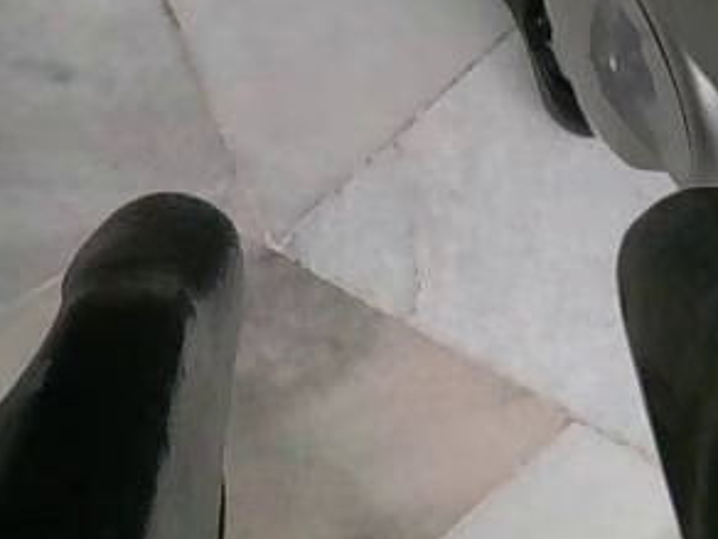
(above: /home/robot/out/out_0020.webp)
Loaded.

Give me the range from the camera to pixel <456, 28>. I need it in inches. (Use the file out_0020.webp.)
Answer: approx. 23.1 inches
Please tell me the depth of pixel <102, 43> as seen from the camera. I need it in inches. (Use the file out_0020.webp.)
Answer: approx. 24.2 inches
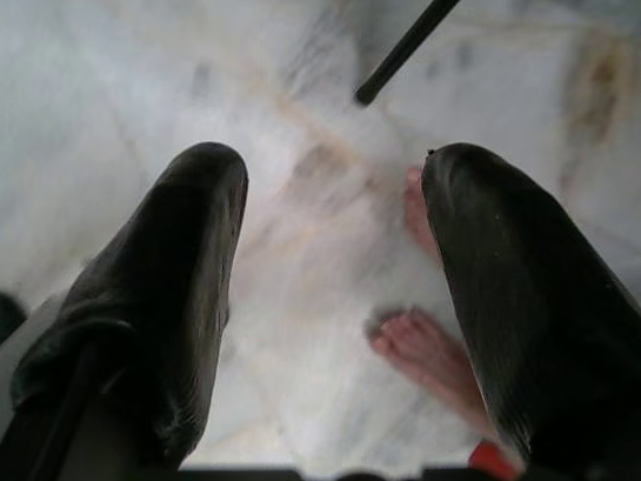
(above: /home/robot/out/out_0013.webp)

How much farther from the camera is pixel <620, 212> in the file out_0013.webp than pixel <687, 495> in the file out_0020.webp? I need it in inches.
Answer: 29.8 inches
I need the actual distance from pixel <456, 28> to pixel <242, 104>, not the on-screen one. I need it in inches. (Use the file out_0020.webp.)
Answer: approx. 5.6 inches
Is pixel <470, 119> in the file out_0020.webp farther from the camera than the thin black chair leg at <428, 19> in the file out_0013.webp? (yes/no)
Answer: yes
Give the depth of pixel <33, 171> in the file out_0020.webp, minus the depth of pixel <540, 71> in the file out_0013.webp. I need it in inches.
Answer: -5.0 inches
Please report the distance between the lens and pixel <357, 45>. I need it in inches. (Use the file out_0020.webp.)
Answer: approx. 23.5 inches
